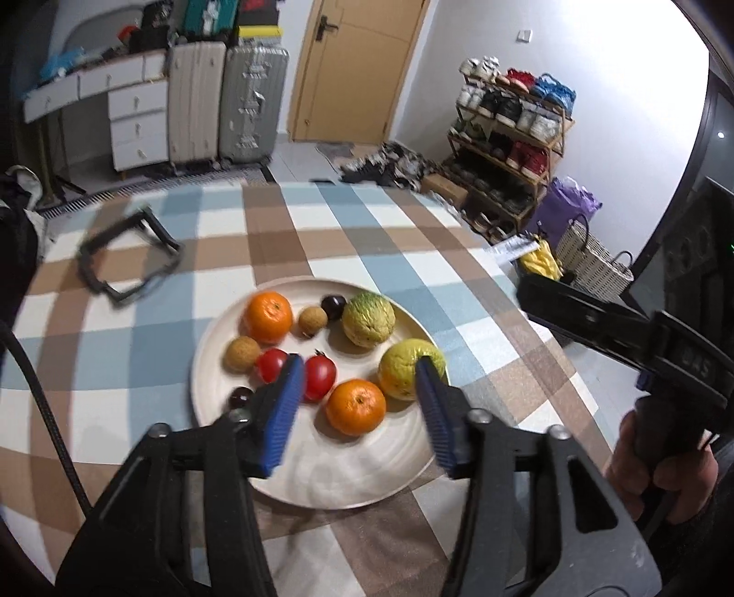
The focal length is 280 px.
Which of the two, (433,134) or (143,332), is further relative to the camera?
(433,134)

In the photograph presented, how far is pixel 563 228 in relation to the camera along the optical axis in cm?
118.8

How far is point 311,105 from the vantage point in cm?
233.3

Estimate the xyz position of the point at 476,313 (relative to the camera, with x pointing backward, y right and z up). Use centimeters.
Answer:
(-37.6, 16.6, -3.5)

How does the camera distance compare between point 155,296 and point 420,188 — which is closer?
point 155,296

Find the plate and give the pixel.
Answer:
[321,478]

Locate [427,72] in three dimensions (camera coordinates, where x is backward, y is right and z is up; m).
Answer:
(-2.283, 0.721, 2.293)

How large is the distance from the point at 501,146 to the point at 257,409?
80.89 inches

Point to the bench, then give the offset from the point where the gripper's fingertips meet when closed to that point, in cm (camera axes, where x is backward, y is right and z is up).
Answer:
(413, 267), offset (-28.7, 8.1, 6.8)

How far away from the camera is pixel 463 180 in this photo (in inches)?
72.70

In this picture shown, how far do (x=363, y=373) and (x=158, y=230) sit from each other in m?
0.33

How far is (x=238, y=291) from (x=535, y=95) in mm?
1879

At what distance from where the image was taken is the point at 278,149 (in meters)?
2.29

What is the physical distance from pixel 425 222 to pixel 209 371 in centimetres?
46.0

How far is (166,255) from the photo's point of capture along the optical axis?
1.024 ft

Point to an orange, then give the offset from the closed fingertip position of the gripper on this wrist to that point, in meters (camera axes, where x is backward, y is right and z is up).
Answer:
(356, 407), offset (-0.073, -0.002, -0.056)

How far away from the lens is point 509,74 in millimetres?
1310

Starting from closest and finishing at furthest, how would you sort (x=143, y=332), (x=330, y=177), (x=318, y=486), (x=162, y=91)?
(x=318, y=486) < (x=143, y=332) < (x=162, y=91) < (x=330, y=177)

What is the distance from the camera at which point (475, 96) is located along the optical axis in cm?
148.8

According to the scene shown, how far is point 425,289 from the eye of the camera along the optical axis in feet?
1.27
